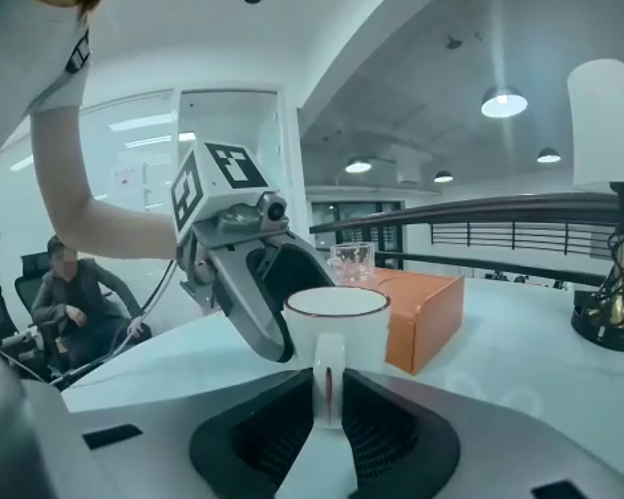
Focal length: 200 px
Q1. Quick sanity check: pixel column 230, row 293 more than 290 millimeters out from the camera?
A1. No

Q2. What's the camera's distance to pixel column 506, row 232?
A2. Around 3925 millimeters.

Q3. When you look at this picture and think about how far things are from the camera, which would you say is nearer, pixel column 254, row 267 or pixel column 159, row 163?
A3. Pixel column 254, row 267, by the look of it.

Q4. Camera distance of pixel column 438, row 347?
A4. Around 199 millimeters.

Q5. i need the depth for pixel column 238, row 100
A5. About 1675 millimeters from the camera.

